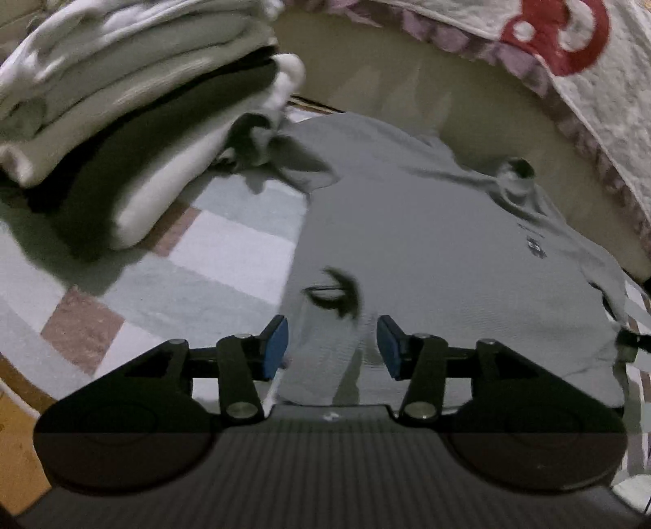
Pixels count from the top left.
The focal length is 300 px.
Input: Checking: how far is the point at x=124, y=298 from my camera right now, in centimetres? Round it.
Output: 20
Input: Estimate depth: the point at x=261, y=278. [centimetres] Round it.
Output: 25
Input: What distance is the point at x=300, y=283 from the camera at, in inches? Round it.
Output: 10
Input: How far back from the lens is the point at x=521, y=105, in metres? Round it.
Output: 0.38
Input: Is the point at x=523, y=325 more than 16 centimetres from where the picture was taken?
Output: Yes.
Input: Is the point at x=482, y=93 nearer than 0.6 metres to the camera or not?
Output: Yes.
